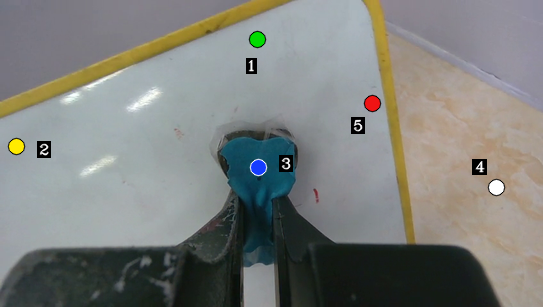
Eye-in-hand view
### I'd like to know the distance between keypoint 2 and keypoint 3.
It comes to 10.6 cm.

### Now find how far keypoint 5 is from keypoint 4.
Around 26.7 cm, point to point.

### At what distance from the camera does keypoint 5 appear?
Close to 14.8 cm.

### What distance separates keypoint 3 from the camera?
11.8 cm.

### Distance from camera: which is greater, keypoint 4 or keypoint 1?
It would be keypoint 4.

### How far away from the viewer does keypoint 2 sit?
I'd say 11.9 cm.

